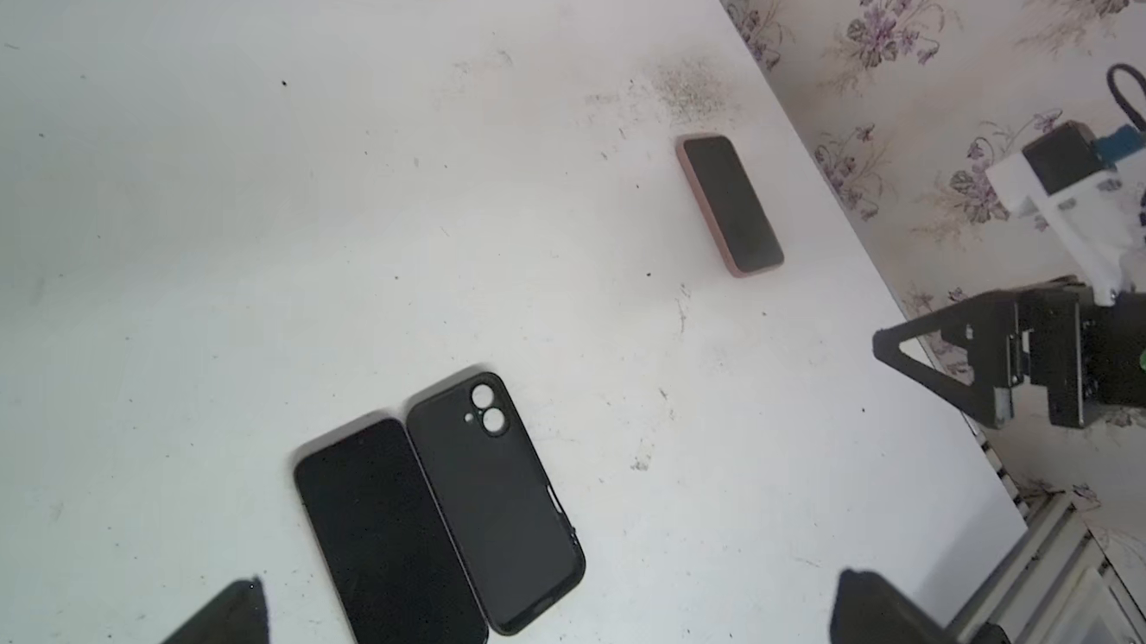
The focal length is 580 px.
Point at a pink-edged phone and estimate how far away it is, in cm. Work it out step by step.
Pixel: (729, 205)
Endpoints: (698, 134), (760, 272)
Size in pixels = √((760 - 698)² + (272 - 134)²) = 151 px
Physical size ≈ 15.3 cm
Depth = focal length × physical size / size in pixels = 580 × 15.3 / 151 = 58.8 cm
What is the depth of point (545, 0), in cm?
62.6
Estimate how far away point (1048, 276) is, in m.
0.623
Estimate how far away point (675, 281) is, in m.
0.543
